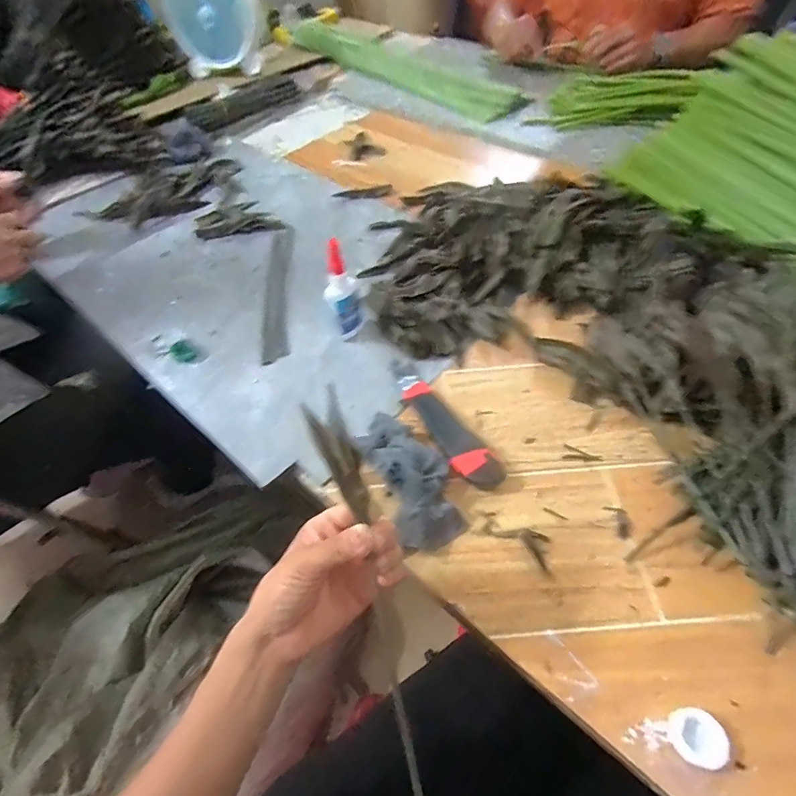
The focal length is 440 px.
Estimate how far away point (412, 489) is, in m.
0.413
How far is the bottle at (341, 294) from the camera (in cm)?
52.3
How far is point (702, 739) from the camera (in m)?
0.305
